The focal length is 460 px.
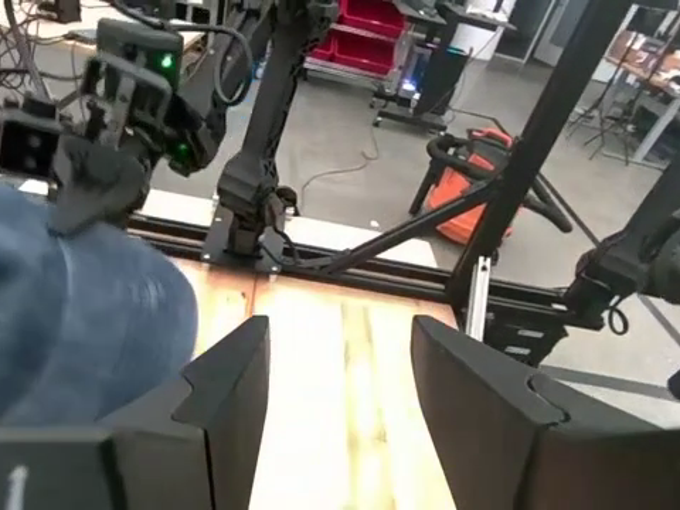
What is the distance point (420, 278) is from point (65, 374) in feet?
2.156

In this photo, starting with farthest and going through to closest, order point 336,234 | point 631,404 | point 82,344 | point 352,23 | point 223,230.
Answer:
point 352,23
point 631,404
point 336,234
point 223,230
point 82,344

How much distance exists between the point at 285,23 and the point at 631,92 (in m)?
5.603

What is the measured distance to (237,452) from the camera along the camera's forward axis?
0.072 m

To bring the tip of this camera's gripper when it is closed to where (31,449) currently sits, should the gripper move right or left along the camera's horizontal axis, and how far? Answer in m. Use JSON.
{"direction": "left", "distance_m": 0.024}

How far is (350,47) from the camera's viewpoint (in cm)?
464.9

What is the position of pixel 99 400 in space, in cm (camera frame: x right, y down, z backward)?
(-14.0, 8.4, -25.3)

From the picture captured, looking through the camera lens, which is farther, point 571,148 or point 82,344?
point 571,148

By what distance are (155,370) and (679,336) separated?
2.995 metres

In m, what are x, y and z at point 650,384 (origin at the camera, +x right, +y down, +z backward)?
(1.372, 0.576, -2.132)

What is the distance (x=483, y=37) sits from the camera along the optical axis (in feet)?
13.102

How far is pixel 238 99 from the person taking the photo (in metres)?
0.482

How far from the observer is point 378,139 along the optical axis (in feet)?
13.001

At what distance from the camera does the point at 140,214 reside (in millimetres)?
752

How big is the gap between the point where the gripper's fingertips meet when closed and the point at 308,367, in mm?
525

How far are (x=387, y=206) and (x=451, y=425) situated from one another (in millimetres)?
2993

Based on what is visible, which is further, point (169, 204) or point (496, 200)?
point (169, 204)

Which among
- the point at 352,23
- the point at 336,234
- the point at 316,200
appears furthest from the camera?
the point at 352,23

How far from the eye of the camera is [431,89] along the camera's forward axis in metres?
4.196

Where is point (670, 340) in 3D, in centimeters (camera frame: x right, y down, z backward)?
(170.7, 44.6, -250.5)

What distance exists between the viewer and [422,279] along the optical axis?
829 mm

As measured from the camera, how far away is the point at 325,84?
4884 millimetres

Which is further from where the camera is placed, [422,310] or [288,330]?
[422,310]

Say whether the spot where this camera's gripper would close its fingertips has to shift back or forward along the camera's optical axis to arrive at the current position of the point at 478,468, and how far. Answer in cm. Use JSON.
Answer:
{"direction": "back", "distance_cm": 3.3}

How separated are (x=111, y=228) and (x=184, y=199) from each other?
58.1 centimetres

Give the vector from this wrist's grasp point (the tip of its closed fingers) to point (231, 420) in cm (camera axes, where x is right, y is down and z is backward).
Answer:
(-1.7, 0.5, 4.2)

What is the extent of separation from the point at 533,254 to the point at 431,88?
1.982 metres
